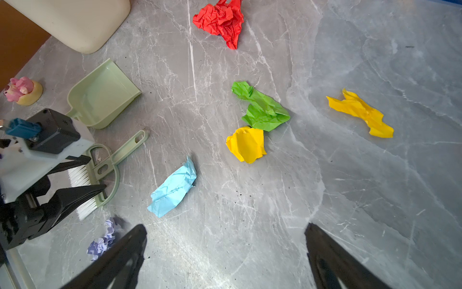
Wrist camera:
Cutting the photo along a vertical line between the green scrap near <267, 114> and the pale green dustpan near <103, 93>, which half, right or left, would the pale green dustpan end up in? left
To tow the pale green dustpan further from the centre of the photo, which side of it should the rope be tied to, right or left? left
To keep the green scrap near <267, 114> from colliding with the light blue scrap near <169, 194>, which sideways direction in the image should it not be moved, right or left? left
